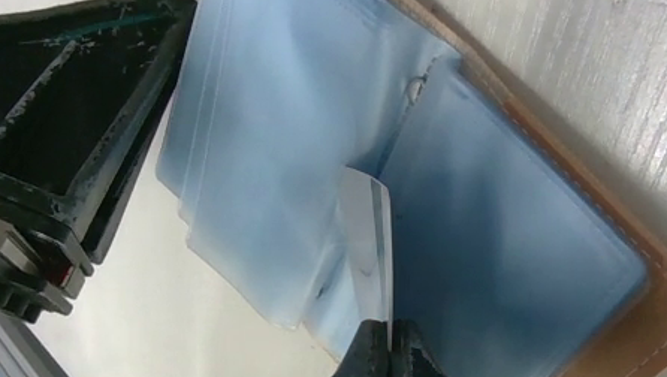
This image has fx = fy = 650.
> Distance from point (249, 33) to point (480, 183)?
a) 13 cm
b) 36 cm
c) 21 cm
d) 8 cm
d
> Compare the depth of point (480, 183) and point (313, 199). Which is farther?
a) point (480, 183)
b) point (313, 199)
b
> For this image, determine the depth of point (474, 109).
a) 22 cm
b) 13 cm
b
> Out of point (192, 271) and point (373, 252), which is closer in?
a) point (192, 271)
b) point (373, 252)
b
